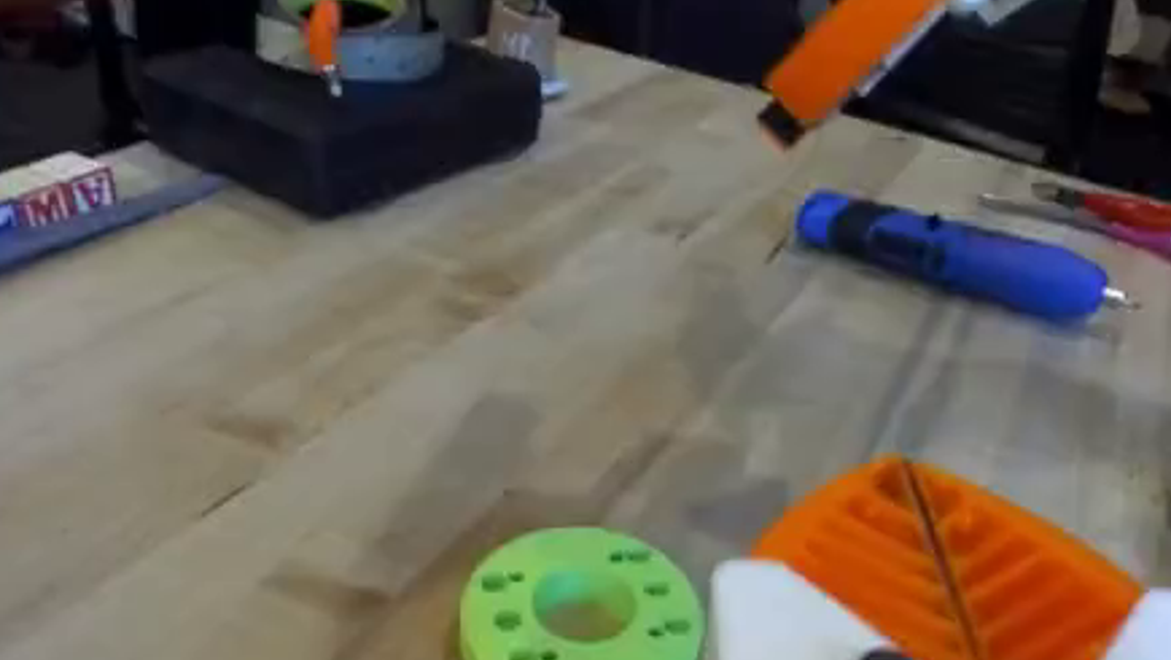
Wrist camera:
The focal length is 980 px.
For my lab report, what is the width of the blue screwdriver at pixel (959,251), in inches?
roughly 1.8 in
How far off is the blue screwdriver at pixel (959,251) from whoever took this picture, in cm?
roughly 64.1 cm
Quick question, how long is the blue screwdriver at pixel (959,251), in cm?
roughly 20.9 cm
